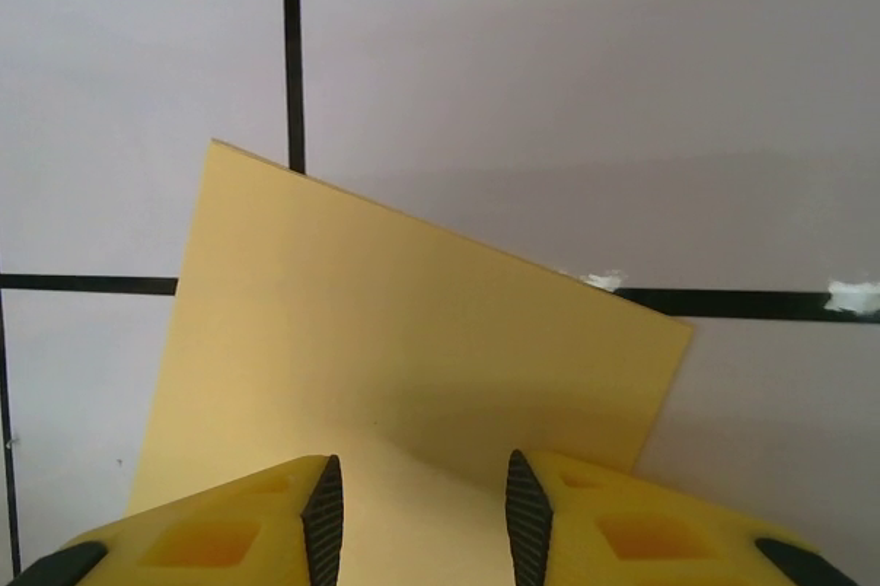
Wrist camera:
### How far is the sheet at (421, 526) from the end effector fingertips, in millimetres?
15

